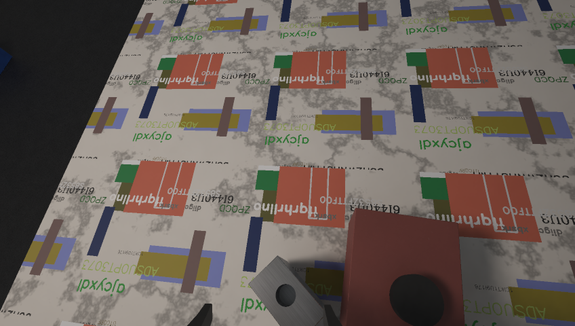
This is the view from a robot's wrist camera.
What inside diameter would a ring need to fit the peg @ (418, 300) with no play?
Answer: roughly 4 cm
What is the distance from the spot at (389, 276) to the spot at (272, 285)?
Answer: roughly 10 cm
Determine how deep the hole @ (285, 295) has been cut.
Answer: roughly 2 cm
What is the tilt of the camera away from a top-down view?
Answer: roughly 25°
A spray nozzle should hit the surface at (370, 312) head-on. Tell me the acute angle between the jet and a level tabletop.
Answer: roughly 90°
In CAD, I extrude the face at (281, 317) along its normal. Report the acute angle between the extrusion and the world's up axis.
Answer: roughly 0°
